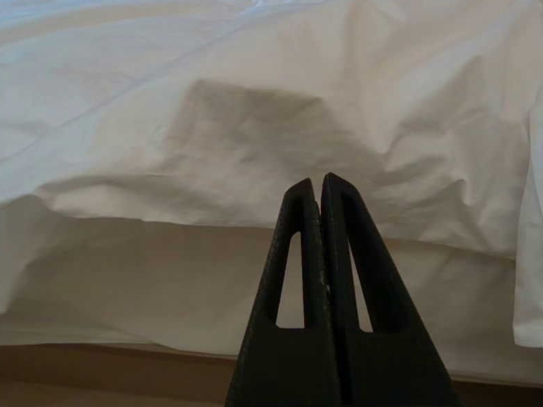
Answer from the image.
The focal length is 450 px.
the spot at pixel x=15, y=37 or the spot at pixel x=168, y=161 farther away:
the spot at pixel x=15, y=37
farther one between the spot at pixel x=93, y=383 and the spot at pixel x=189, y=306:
the spot at pixel x=93, y=383
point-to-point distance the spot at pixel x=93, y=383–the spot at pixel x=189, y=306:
15.1 inches
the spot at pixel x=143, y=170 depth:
9.9 inches
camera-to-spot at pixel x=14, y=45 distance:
19.3 inches
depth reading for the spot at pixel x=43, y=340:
20.7 inches
